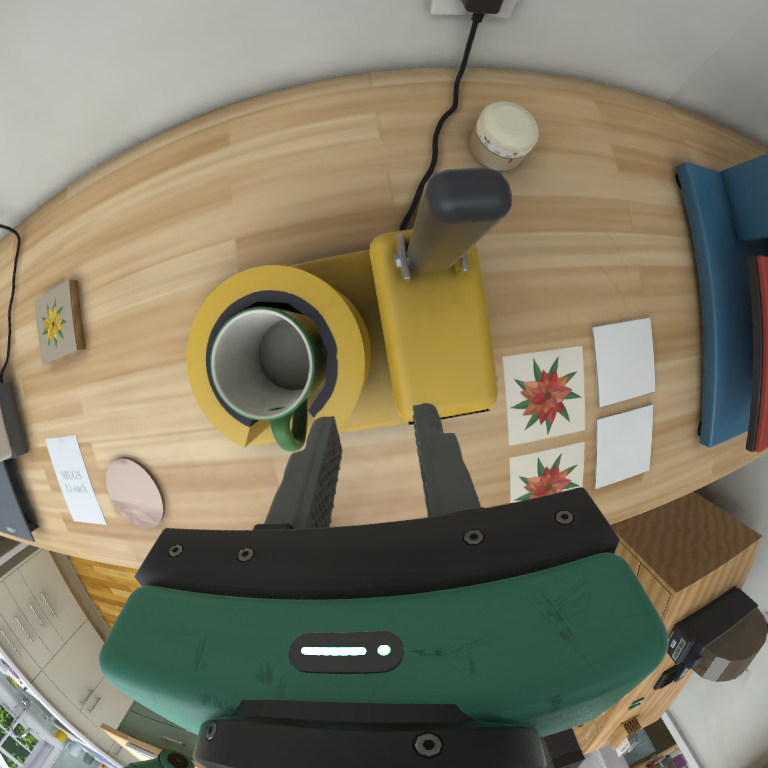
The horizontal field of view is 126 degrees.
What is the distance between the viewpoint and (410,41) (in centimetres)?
24.8

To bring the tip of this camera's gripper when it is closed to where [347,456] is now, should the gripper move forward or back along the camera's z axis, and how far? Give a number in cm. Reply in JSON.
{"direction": "forward", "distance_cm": 21.0}

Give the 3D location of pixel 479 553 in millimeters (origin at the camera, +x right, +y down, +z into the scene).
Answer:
(19, 33, 62)

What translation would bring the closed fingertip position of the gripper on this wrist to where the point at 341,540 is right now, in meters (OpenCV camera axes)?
(-0.006, 0.013, -0.093)

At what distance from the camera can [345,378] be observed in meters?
0.242

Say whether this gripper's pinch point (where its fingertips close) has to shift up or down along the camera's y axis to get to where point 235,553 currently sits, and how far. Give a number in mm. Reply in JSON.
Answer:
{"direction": "down", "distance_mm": 18}

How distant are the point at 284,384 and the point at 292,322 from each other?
11.1cm

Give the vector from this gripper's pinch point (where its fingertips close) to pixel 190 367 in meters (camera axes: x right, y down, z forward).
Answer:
(-0.146, -0.034, 0.079)

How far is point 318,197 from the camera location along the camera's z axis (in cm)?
32.8

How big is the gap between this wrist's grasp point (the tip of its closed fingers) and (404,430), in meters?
0.208

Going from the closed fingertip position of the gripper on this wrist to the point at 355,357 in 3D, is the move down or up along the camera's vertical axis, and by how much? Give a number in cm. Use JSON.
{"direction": "up", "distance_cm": 3.9}

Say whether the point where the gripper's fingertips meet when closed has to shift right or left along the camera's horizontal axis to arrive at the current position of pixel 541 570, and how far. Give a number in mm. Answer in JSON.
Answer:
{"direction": "right", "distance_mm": 34}

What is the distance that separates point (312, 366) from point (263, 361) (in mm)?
112

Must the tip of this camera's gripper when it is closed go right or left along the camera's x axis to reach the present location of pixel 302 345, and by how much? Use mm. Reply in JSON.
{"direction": "left", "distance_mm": 72}

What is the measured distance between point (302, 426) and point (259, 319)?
9.8 cm

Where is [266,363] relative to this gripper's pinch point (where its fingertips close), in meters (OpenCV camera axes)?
(-0.108, -0.041, 0.156)

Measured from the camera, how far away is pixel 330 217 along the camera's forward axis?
33.1 cm

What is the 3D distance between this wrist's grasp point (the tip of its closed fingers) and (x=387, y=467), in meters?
0.223

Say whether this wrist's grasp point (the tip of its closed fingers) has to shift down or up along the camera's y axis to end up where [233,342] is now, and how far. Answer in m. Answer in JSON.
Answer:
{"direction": "up", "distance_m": 0.053}

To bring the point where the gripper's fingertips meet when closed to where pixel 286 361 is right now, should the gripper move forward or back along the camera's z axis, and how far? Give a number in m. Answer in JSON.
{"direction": "forward", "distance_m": 0.156}
